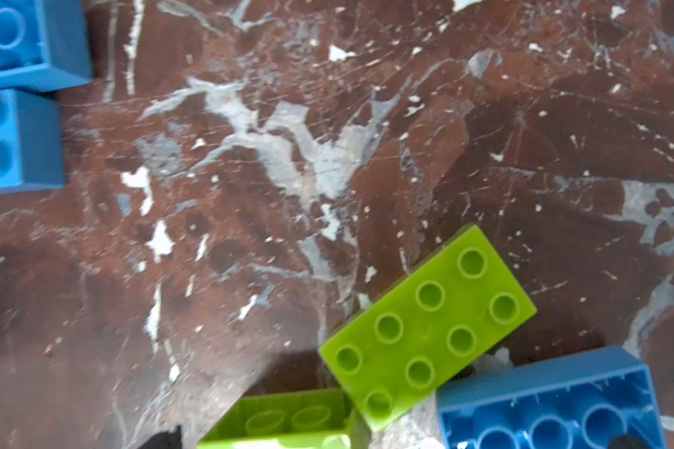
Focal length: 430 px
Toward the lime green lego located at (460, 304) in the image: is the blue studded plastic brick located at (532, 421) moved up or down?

Up

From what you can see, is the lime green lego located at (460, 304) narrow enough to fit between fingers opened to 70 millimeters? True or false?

True

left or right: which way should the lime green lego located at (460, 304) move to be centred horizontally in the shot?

Left

